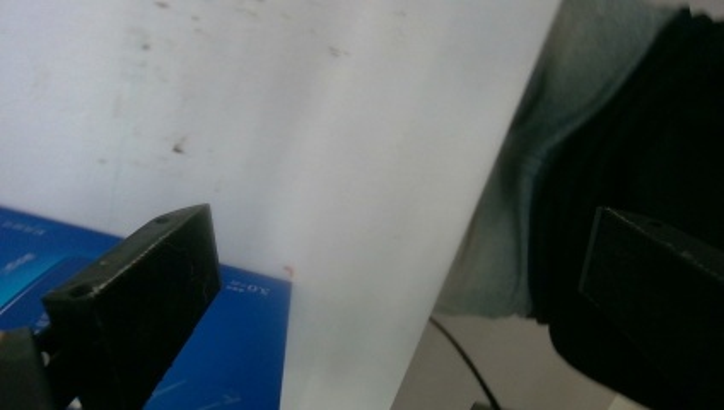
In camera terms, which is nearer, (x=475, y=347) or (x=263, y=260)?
(x=263, y=260)

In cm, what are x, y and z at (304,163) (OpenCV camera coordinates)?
(-4.7, -3.5, 30.5)

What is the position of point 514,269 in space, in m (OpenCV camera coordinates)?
(0.188, 0.079, 0.457)

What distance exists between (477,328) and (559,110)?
85.6 cm

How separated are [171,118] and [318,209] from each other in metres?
0.13

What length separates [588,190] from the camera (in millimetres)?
394

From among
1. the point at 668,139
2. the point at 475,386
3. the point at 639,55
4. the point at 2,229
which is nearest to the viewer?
the point at 2,229

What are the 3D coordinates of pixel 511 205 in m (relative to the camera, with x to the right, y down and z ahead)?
(0.183, 0.000, 0.456)

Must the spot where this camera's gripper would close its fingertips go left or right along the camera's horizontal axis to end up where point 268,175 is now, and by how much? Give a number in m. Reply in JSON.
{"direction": "left", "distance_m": 0.086}

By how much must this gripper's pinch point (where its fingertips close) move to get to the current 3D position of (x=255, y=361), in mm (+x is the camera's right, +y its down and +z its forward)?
(-75, 88, 113)

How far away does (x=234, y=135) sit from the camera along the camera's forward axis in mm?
292

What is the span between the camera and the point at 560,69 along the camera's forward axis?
410mm

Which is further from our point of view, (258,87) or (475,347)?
(475,347)

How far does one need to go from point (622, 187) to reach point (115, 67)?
0.46 m

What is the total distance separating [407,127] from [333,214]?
9.6cm

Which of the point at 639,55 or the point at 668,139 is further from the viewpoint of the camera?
the point at 639,55

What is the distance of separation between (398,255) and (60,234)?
26.8 centimetres

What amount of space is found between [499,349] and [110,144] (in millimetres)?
1180

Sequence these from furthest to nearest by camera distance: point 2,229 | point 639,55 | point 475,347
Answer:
point 475,347, point 639,55, point 2,229

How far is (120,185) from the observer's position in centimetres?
29.1

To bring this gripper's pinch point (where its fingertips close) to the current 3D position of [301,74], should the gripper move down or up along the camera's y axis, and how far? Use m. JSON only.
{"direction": "up", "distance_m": 0.109}

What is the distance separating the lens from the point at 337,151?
0.31 metres

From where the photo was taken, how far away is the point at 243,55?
0.910 feet

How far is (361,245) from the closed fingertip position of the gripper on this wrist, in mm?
221

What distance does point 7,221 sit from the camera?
0.27 meters

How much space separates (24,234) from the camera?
25.9 cm

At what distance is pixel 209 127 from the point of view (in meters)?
0.29
